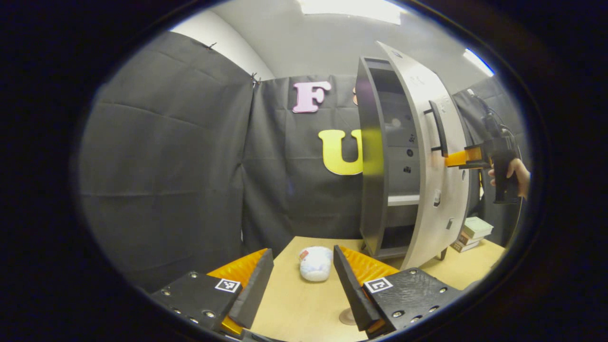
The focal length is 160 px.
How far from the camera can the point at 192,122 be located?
600 millimetres

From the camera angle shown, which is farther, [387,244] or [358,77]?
[358,77]

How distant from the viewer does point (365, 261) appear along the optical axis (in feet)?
0.34

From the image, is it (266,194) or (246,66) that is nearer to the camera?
(266,194)

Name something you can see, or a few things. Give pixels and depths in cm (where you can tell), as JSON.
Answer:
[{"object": "white plush toy", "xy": [316, 263], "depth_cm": 45.4}, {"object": "pale wooden tabletop", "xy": [294, 304]}]

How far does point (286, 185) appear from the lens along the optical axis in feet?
3.22

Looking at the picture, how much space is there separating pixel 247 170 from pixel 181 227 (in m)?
0.62

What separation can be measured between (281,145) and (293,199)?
0.42 m

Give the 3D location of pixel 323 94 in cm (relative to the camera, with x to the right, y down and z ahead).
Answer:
(15.6, -68.2, 101.2)

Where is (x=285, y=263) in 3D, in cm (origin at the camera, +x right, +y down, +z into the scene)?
(-8.2, 47.0, 57.2)

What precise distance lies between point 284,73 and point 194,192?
2899 mm

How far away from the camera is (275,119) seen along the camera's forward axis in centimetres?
102.6

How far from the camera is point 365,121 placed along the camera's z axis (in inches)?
23.44

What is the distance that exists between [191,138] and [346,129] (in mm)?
928

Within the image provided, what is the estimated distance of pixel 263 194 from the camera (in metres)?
0.99

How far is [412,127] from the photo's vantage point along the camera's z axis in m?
0.65

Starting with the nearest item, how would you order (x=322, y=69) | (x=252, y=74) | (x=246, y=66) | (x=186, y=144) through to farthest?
1. (x=186, y=144)
2. (x=252, y=74)
3. (x=246, y=66)
4. (x=322, y=69)

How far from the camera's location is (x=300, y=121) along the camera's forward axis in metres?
1.00
